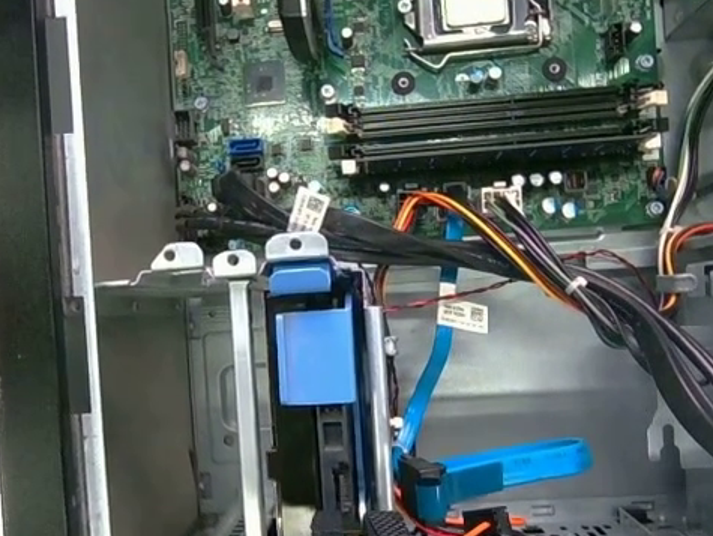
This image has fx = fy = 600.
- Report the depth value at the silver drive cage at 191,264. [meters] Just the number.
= 0.166
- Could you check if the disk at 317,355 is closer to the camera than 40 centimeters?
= Yes.
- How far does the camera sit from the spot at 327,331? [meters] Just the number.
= 0.166
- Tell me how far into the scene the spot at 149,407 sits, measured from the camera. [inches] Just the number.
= 9.8
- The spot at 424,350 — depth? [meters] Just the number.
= 0.321
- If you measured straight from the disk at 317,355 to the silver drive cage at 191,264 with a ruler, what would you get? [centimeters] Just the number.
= 4.4
